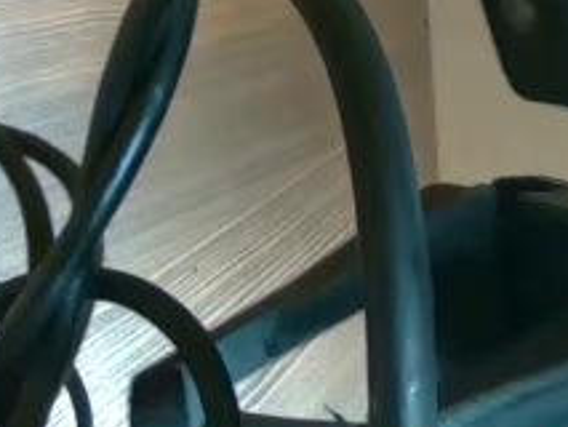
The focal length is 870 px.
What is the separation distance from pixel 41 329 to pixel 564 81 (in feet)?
0.310

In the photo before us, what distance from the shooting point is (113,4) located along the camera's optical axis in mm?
469

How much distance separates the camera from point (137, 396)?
0.482 ft

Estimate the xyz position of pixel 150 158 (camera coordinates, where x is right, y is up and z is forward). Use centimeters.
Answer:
(-7.4, 3.2, 50.8)

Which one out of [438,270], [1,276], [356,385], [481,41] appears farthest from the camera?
[481,41]

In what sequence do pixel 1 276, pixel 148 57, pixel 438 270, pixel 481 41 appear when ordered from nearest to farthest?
pixel 148 57
pixel 438 270
pixel 1 276
pixel 481 41

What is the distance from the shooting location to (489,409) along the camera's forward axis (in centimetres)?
10.6

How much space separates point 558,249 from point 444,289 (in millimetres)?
25

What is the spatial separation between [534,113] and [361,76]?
0.845 meters

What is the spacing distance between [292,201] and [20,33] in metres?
0.287

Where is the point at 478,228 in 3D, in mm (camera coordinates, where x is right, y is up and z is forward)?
(39, -3, 170)

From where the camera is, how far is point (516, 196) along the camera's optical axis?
0.169m

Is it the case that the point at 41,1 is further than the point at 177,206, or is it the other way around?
the point at 177,206

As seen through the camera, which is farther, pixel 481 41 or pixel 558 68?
pixel 481 41

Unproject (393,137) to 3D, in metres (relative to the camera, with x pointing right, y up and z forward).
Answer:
(0.010, 0.007, 0.079)

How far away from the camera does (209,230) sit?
1.858 ft

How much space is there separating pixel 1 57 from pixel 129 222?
12.3 centimetres

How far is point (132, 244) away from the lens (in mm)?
500

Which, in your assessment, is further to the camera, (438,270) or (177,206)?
(177,206)

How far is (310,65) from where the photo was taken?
0.675m

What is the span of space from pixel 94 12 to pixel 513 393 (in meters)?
0.393

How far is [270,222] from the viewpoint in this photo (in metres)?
0.636

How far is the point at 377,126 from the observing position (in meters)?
0.080
